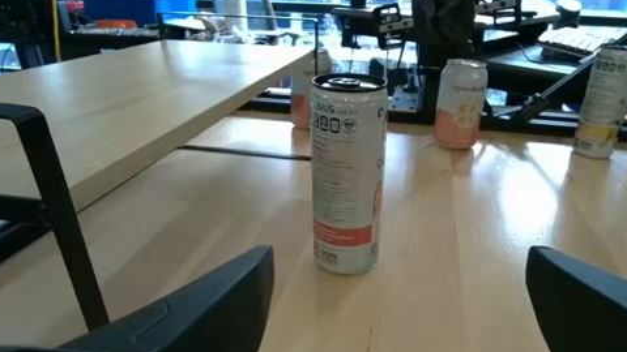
how far away is point (589, 93) from the camera in this shot
(in centimetres) Just the number.
Answer:
56.1
Check whether point (485, 270) lies at a greater depth than point (575, 164).
Answer:
No.
From where this photo was taken, how far away is point (382, 142)? (in centimetres) Just the number.
Answer:
30.7
How far is point (250, 243) from where the picture was taken? (in centimetres) Just the number.
Answer:
39.5
